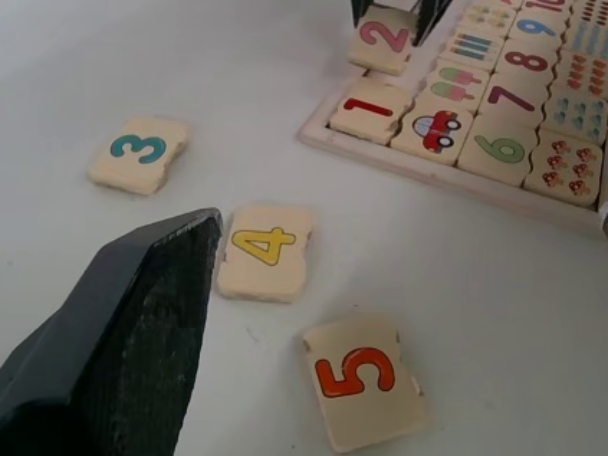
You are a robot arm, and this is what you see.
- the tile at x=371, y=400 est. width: 2.6 centimeters
